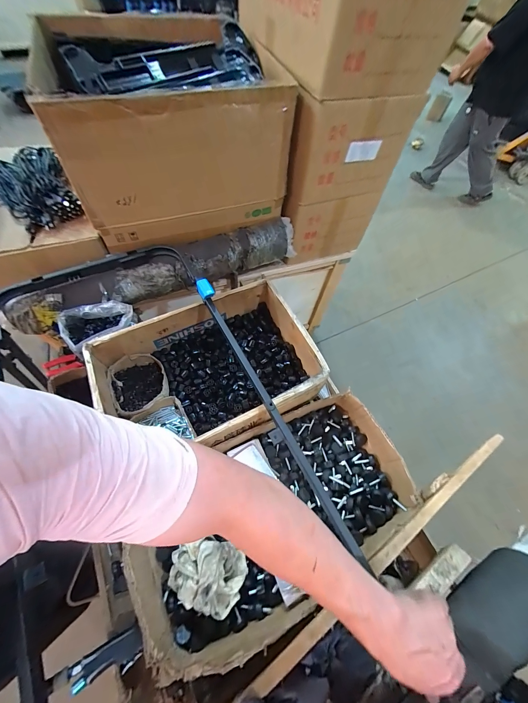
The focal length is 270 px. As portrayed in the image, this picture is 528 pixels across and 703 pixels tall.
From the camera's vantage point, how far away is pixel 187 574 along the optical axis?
0.512 metres

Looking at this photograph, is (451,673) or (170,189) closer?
(451,673)

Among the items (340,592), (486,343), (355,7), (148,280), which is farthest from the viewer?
(486,343)

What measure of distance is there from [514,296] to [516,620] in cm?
222.6

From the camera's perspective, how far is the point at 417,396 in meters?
1.740

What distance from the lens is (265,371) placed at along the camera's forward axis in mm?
764

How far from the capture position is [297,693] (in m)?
0.390

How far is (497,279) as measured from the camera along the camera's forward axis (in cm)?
201.4

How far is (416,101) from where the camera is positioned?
689 mm

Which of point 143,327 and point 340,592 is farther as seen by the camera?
point 143,327

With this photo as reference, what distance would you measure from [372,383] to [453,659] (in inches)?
62.98

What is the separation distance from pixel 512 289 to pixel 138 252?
2498mm

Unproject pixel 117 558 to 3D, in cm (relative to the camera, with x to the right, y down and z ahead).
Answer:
(-34.6, 49.0, 63.1)

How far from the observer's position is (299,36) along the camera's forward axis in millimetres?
638

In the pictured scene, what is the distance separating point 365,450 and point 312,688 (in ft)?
1.454

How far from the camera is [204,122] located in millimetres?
627

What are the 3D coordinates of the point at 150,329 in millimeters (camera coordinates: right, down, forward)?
(-303, -59, 711)

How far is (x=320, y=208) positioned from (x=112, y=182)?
60.9 cm

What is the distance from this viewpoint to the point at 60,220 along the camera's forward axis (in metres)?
0.768

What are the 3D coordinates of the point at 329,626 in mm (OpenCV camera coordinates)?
(106, 445, 431)

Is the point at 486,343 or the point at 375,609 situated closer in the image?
the point at 375,609

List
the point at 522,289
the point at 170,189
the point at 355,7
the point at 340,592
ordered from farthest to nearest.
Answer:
the point at 522,289
the point at 170,189
the point at 355,7
the point at 340,592

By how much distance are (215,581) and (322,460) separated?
1.136ft
